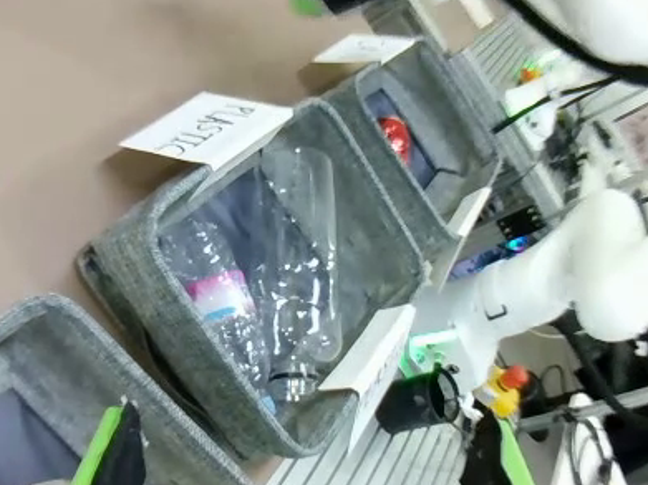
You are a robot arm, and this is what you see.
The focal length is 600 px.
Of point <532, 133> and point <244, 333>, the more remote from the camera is point <532, 133>.
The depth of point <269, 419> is 40.8 centimetres.
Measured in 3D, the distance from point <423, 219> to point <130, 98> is 33.9 centimetres.
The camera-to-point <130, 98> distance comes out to 53.6 centimetres.
